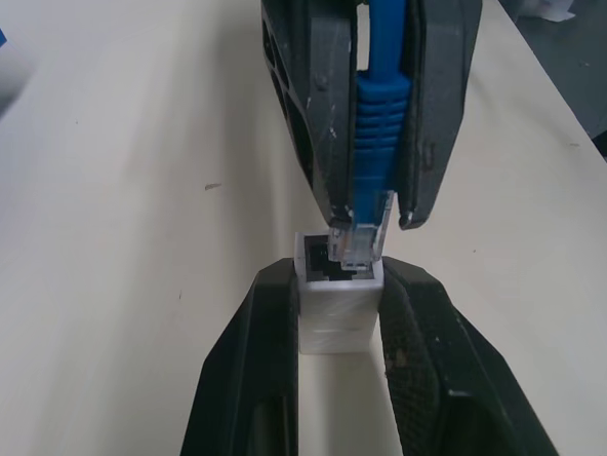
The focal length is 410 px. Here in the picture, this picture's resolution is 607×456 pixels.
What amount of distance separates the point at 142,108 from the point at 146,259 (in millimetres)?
77

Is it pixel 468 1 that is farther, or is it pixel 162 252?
pixel 162 252

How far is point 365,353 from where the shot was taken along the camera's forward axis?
0.365 ft

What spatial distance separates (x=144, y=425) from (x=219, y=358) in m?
0.055

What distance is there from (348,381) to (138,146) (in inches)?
4.69

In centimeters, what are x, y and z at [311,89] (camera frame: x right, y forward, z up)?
(0.1, 6.4, 2.2)

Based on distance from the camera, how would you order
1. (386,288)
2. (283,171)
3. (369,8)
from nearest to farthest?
(369,8), (386,288), (283,171)

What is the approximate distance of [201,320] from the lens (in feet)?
0.388

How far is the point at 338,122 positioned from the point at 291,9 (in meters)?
0.022

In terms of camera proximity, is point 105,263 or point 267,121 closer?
point 105,263

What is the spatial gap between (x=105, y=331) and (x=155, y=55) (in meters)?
0.137

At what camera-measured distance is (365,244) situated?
0.273 feet

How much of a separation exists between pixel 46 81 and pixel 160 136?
6.3cm

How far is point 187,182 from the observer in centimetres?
15.1

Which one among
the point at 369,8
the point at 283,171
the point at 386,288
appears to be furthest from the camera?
the point at 283,171

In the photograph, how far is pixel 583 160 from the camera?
0.573 feet

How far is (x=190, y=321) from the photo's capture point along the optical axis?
11.8cm

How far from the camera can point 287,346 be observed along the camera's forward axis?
0.214ft

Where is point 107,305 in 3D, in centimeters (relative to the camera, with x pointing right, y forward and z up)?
(-5.9, 12.0, -2.3)

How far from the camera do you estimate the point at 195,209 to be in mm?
144

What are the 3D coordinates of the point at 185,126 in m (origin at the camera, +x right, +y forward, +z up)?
(-0.049, 0.168, 0.042)

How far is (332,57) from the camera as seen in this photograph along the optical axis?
6.4cm
